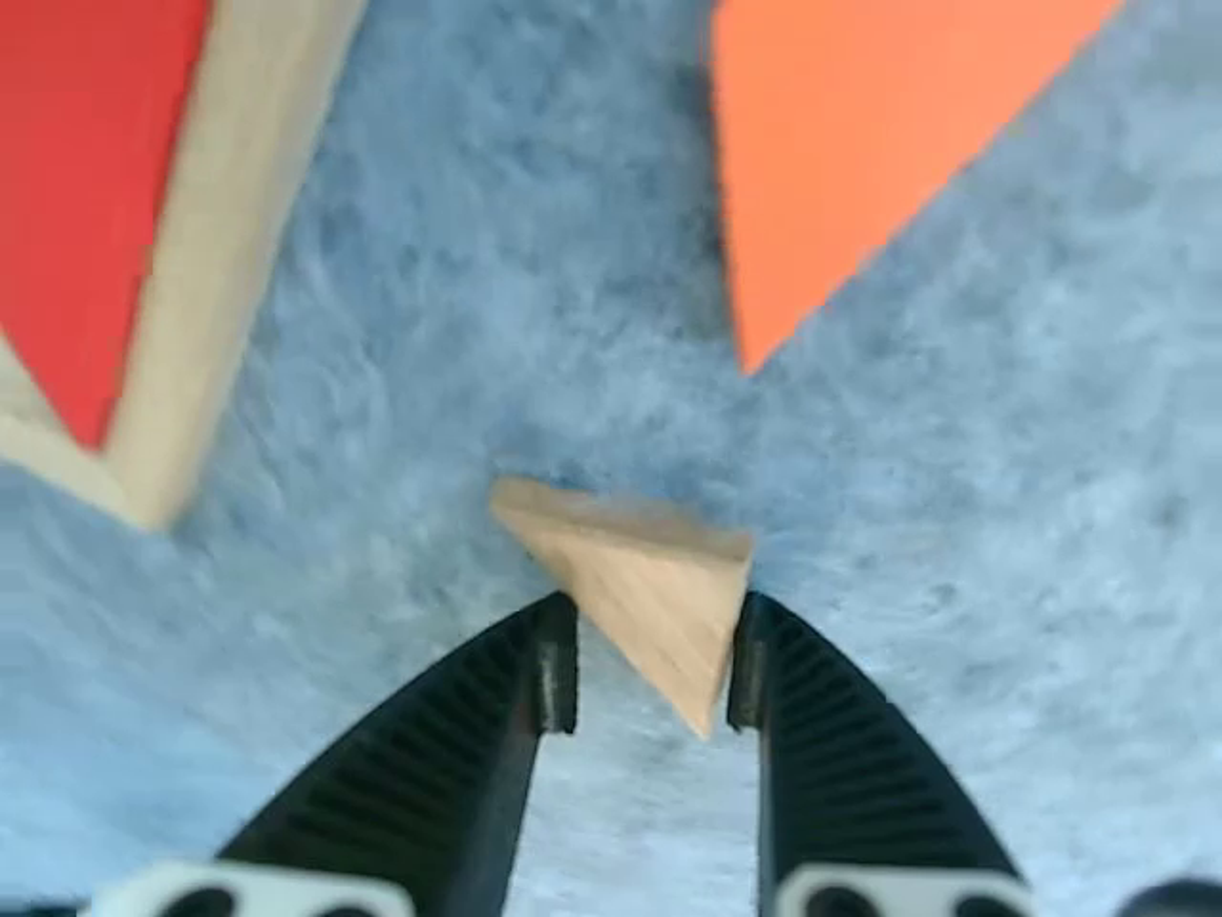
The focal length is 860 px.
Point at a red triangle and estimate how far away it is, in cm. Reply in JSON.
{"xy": [88, 174], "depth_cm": 9.0}
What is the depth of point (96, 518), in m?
0.131
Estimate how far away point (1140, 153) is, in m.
0.083
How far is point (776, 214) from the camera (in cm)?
8.1
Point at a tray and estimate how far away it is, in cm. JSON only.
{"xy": [218, 289], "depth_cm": 9.6}
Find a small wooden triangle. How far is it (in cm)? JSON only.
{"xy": [638, 583], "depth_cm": 11.2}
